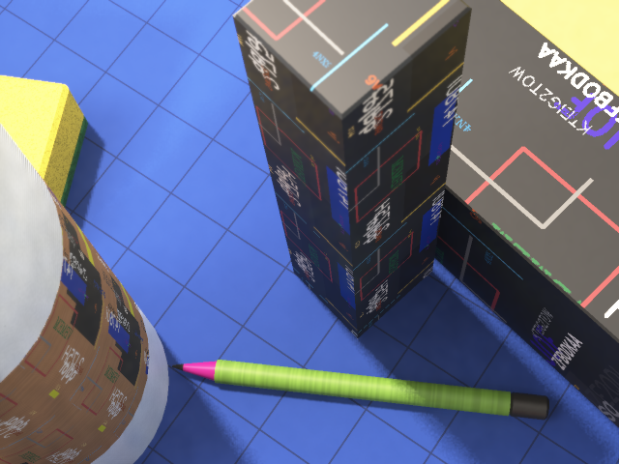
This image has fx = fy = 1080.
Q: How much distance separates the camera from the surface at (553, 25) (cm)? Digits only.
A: 118.8
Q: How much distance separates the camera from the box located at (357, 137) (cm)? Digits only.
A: 26.3
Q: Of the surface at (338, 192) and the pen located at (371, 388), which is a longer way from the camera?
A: pen located at (371, 388)
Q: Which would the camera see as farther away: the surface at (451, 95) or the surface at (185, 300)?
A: surface at (185, 300)
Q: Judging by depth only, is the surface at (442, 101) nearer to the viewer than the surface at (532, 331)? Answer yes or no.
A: yes
